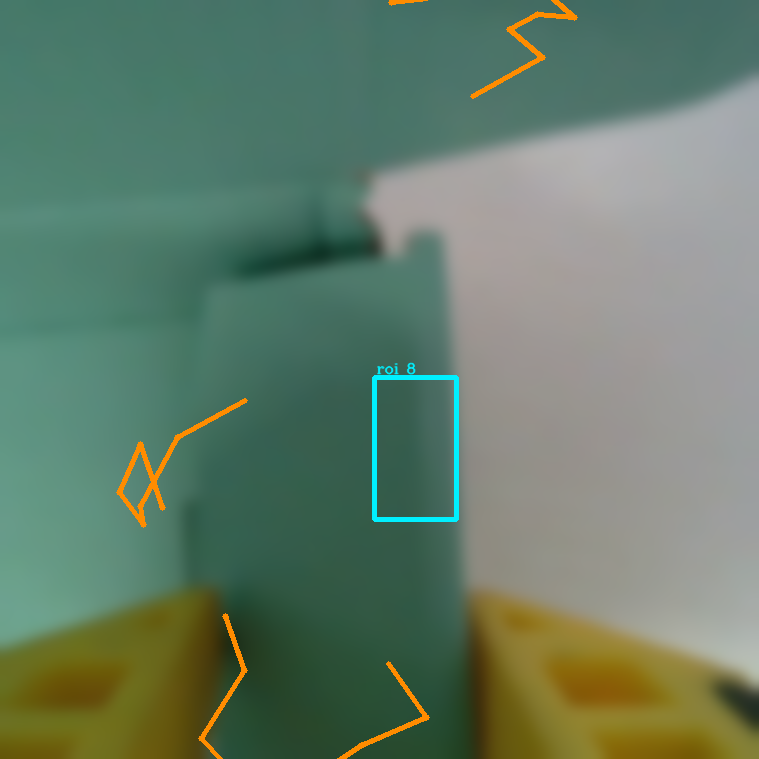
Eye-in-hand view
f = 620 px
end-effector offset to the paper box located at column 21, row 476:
left: 6.2 cm; up: 0.4 cm; forward: 2.9 cm
